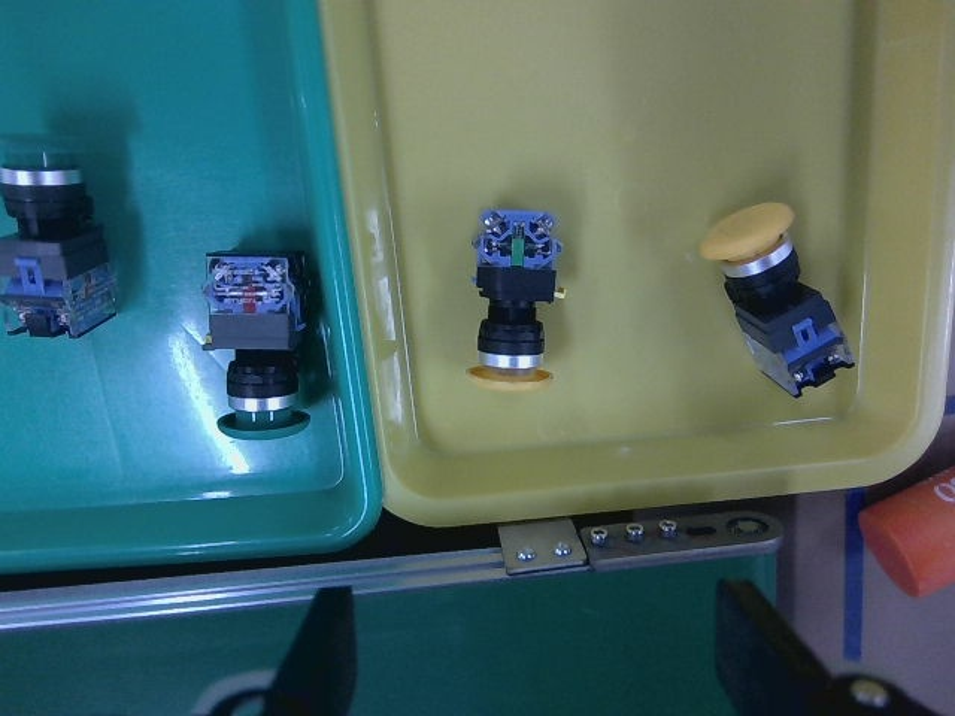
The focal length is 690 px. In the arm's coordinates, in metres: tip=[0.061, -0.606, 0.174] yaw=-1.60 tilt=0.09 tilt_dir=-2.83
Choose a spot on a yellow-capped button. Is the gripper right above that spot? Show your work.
Yellow-capped button: at (748, 234)
Where the gripper would land: (495, 411)
Error right in the image ≈ 0.099 m
Error up in the image ≈ 0.081 m
Image right, in the arm's axes = (cos(yaw), sin(yaw)) = (cos(-1.60), sin(-1.60)) = (-0.029, -1.000)
Image up, in the arm's axes = (-sin(yaw), cos(yaw)) = (1.000, -0.029)
Move = error right × image right + error up × image up = 0.099 × (-0.029, -1.000) + 0.081 × (1.000, -0.029) = (0.078, -0.101) m
New position = tip + move = (0.061, -0.606) + (0.078, -0.101) = (0.139, -0.707) m
Length of the move = √(0.078² + (-0.101)²) = 0.128 m
Lined up (within 0.02 m)? 0.128 ≥ 0.02, so no
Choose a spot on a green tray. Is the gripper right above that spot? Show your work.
Green tray: at (194, 105)
Where the gripper would land: (495, 411)
Error right in the image ≈ -0.121 m
Error up in the image ≈ 0.139 m
Image right, in the arm's axes = (cos(yaw), sin(yaw)) = (cos(-1.60), sin(-1.60)) = (-0.029, -1.000)
Image up, in the arm's axes = (-sin(yaw), cos(yaw)) = (1.000, -0.029)
Move = error right × image right + error up × image up = -0.121 × (-0.029, -1.000) + 0.139 × (1.000, -0.029) = (0.143, 0.117) m
New position = tip + move = (0.061, -0.606) + (0.143, 0.117) = (0.204, -0.489) m
Length of the move = √(0.143² + 0.117²) = 0.185 m
Lined up (within 0.02 m)? 0.185 ≥ 0.02, so no
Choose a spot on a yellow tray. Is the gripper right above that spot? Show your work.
Yellow tray: at (637, 120)
Where the gripper would land: (495, 411)
Error right in the image ≈ 0.064 m
Error up in the image ≈ 0.129 m
Image right, in the arm's axes = (cos(yaw), sin(yaw)) = (cos(-1.60), sin(-1.60)) = (-0.029, -1.000)
Image up, in the arm's axes = (-sin(yaw), cos(yaw)) = (1.000, -0.029)
Move = error right × image right + error up × image up = 0.064 × (-0.029, -1.000) + 0.129 × (1.000, -0.029) = (0.127, -0.068) m
New position = tip + move = (0.061, -0.606) + (0.127, -0.068) = (0.188, -0.674) m
Length of the move = √(0.127² + (-0.068)²) = 0.144 m
Lined up (within 0.02 m)? 0.144 ≥ 0.02, so no
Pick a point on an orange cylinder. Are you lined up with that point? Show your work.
Orange cylinder: at (906, 528)
Where the gripper would land: (495, 411)
Error right in the image ≈ 0.189 m
Error up in the image ≈ -0.057 m
Image right, in the arm's axes = (cos(yaw), sin(yaw)) = (cos(-1.60), sin(-1.60)) = (-0.029, -1.000)
Image up, in the arm's axes = (-sin(yaw), cos(yaw)) = (1.000, -0.029)
Move = error right × image right + error up × image up = 0.189 × (-0.029, -1.000) + (-0.057) × (1.000, -0.029) = (-0.062, -0.187) m
New position = tip + move = (0.061, -0.606) + (-0.062, -0.187) = (-0.001, -0.793) m
Length of the move = √((-0.062)² + (-0.187)²) = 0.197 m
Lined up (within 0.02 m)? 0.197 ≥ 0.02, so no
